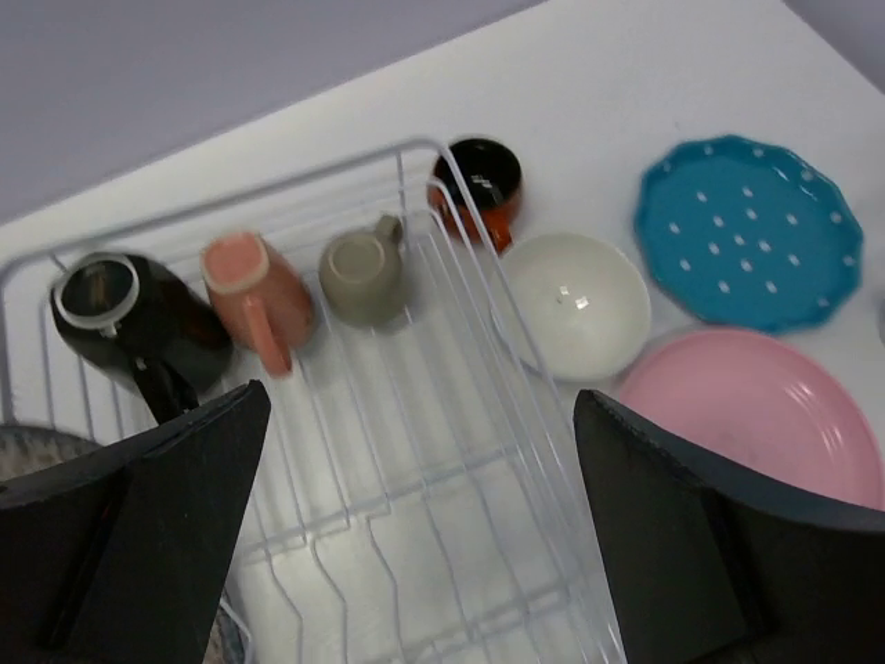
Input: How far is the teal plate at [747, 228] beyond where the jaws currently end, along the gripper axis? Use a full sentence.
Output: The axial distance from the jaws to the teal plate at [747, 228] is 299 mm.
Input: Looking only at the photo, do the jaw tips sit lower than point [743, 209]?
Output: Yes.
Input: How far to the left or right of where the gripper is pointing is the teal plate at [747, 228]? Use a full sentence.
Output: The left-right offset of the teal plate at [747, 228] with respect to the end effector is 274 mm right.
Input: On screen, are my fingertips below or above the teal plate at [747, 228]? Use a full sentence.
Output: In the frame, the fingertips are below the teal plate at [747, 228].
